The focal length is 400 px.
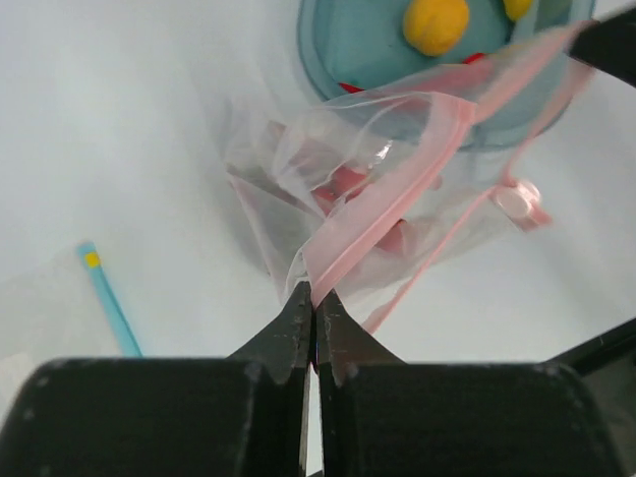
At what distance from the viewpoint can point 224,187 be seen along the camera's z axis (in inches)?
15.94

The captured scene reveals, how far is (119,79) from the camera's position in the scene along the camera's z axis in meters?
0.401

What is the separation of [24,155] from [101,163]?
7.4 centimetres

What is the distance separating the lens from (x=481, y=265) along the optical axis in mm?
424

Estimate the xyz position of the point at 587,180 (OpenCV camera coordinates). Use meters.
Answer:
(0.292, -0.063, 0.433)

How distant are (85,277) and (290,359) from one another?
1.257 feet

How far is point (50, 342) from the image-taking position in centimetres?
38.7

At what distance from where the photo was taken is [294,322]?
0.103 metres

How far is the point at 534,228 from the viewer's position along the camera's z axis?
0.429 m

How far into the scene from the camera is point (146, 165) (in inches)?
15.74

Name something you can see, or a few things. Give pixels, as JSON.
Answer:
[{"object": "clear crinkly zip-top bag", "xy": [377, 159]}]

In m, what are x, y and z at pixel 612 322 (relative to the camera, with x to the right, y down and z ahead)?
(0.321, 0.092, 0.434)

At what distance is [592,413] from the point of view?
0.113ft

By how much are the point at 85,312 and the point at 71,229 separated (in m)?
0.083

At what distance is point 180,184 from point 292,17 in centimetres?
20.8
